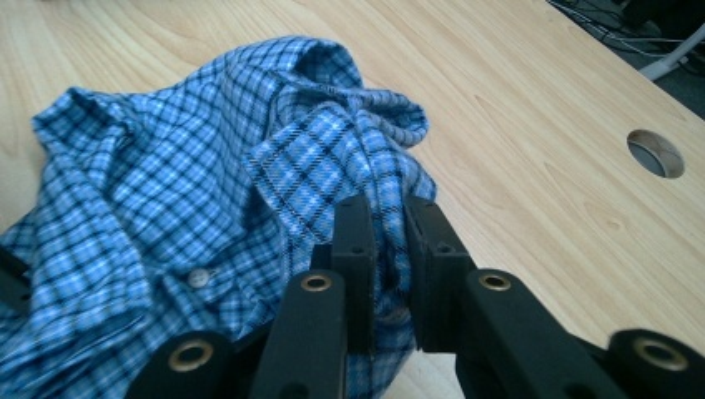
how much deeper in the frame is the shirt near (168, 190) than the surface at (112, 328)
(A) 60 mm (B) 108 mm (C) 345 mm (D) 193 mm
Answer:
(A) 60 mm
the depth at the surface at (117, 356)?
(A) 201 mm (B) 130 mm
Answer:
(B) 130 mm
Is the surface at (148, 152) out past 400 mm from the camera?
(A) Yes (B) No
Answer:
(B) No
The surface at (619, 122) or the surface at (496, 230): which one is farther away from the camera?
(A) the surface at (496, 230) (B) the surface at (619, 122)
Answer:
(B) the surface at (619, 122)
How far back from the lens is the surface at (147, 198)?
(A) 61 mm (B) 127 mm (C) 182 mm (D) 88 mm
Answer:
(C) 182 mm
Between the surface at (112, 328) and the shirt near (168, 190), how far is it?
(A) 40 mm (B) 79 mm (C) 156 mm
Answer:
(B) 79 mm
